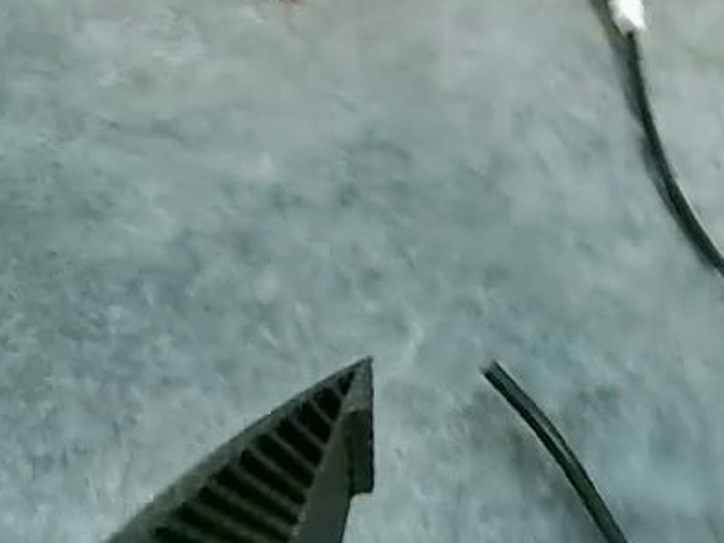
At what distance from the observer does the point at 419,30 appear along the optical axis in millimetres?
248

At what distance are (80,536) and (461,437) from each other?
3.79 inches

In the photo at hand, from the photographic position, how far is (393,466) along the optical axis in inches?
8.26

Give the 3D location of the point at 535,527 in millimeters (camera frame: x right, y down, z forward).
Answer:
(43, 64, 205)

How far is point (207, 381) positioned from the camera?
0.218 meters

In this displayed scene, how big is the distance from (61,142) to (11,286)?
0.043 m

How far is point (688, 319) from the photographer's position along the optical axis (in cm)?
21.8

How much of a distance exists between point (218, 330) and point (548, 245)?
0.302 ft

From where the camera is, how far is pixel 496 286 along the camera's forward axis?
223 mm

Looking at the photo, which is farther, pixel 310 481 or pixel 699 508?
pixel 699 508

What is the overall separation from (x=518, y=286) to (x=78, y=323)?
0.117m

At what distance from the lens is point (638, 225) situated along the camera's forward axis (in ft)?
0.745

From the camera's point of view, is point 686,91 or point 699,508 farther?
point 686,91

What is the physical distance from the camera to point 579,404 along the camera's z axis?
0.697 ft

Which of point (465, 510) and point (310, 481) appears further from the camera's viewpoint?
point (465, 510)

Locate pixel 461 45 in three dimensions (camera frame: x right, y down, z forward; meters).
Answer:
(0.030, -0.067, 0.246)

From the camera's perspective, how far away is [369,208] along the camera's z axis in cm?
23.1
